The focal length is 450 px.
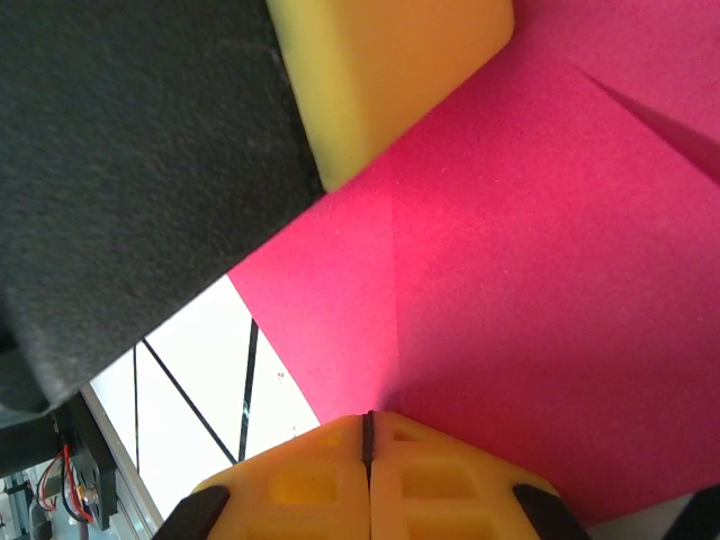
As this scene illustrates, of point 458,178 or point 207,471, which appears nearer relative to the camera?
point 458,178

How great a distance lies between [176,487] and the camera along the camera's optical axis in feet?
0.678

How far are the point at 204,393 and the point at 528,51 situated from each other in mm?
151

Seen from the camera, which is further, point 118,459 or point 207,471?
point 118,459

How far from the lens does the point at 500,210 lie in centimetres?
6.7

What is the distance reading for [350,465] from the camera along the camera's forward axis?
0.225ft

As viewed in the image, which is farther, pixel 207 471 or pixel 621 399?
pixel 207 471

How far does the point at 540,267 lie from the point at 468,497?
1.41 inches

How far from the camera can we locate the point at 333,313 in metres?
0.101

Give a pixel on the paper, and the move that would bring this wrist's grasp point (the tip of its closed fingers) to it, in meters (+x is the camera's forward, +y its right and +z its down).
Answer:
[529,315], offset (-0.026, 0.023, -0.028)

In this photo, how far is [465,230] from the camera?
7.2 cm

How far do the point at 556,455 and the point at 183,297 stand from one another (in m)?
0.059

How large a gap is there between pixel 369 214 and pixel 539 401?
45 millimetres

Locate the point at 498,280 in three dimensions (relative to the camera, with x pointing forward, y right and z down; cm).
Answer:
(6.9, 2.2, 0.1)

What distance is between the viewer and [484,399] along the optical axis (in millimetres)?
75

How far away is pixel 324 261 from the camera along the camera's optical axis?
0.100m

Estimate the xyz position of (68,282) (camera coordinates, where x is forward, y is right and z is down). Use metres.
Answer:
(0.038, -0.025, 0.001)

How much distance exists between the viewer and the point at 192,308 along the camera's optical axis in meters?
0.158
